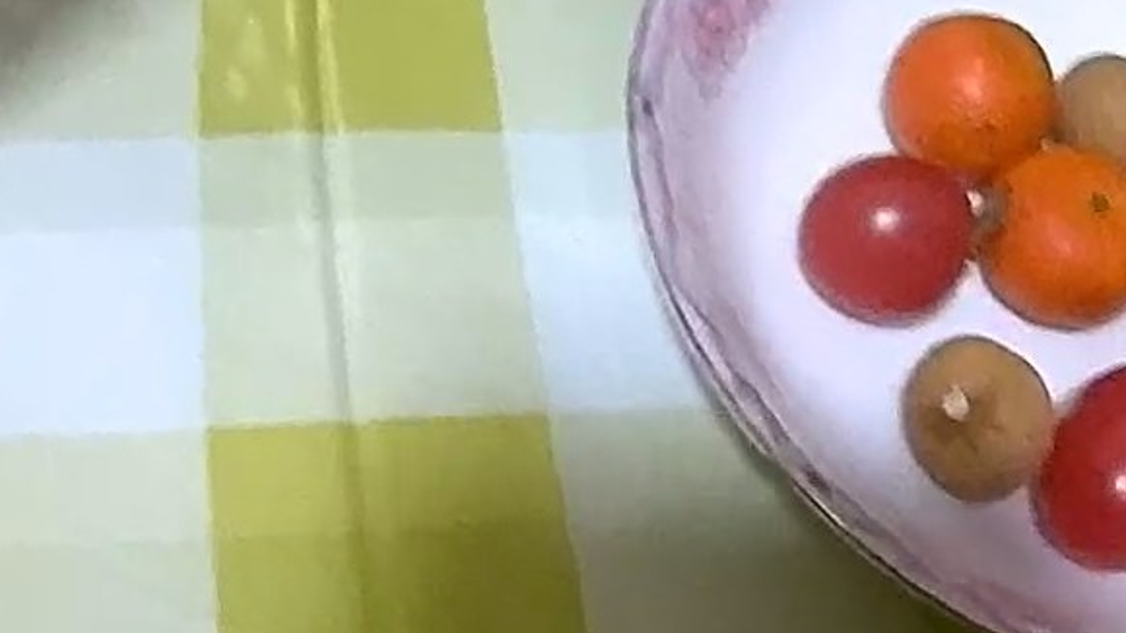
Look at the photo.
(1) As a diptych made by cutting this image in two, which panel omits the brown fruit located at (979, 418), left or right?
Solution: left
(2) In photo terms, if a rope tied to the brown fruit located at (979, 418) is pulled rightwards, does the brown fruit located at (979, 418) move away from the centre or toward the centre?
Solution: away from the centre
